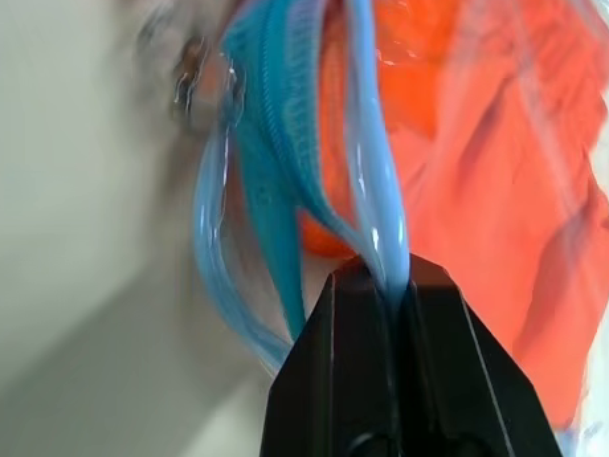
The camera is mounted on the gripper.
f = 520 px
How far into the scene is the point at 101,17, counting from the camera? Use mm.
136 mm
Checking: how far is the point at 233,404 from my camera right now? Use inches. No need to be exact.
5 in
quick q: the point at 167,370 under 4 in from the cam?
no
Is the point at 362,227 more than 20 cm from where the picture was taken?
no
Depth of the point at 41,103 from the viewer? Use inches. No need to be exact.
5 in
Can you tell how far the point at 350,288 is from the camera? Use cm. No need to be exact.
8 cm
